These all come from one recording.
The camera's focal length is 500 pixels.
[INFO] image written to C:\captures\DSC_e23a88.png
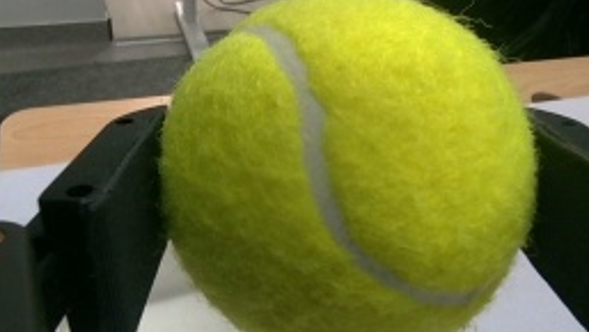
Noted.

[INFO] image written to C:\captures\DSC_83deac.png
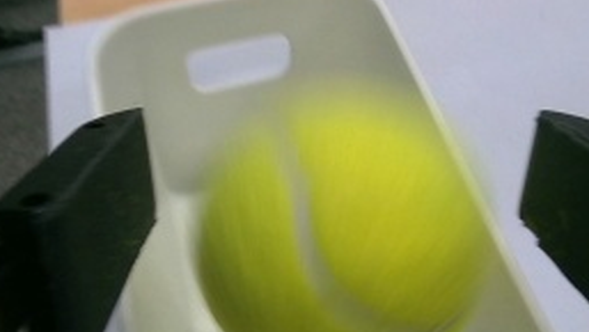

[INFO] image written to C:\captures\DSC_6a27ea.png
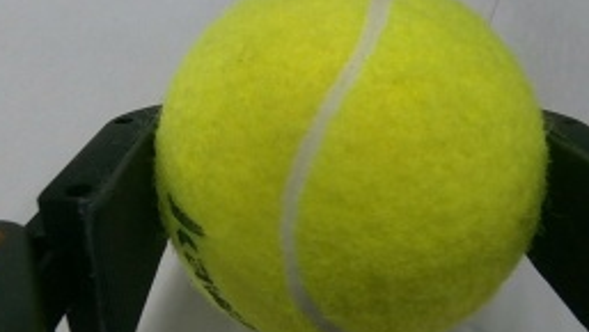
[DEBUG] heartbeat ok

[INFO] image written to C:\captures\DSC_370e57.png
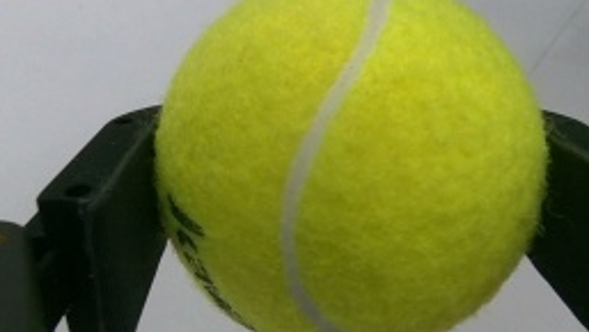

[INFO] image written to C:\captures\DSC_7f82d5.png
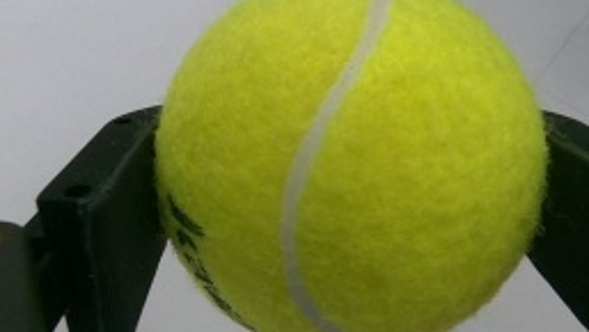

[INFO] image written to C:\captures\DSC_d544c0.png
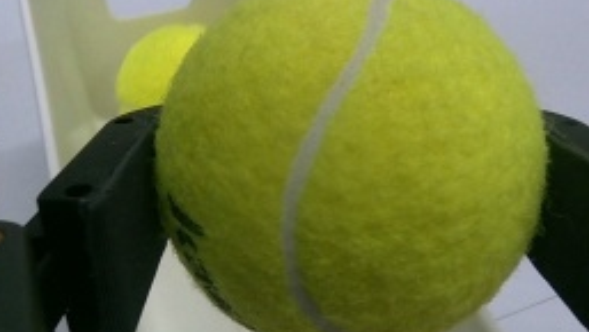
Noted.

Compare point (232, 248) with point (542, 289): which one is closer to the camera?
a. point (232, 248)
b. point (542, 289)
a
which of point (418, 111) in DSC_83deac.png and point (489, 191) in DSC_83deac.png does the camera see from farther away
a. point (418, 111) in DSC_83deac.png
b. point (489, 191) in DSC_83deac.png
b
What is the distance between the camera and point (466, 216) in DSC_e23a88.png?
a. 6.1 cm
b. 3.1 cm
a
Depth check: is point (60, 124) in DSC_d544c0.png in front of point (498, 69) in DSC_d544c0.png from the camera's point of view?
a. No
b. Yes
a
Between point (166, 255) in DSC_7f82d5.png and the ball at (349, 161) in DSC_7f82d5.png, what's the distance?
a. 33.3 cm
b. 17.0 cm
b
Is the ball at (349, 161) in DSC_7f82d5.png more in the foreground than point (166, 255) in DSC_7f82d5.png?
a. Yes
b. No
a
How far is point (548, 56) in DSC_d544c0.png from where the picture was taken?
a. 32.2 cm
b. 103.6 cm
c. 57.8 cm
a
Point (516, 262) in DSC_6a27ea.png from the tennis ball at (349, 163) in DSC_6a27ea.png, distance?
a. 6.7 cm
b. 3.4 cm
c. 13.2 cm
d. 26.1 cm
b
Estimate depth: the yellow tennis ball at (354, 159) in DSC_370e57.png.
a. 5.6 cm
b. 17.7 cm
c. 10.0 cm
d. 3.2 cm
a
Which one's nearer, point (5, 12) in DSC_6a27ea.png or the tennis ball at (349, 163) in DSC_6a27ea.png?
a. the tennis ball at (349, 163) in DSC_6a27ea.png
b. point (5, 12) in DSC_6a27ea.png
a
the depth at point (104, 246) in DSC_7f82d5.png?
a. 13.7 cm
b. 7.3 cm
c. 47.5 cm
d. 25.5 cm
b
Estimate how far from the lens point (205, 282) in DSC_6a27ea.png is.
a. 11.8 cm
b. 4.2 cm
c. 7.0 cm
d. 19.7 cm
c
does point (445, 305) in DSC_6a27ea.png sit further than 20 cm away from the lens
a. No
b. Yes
a
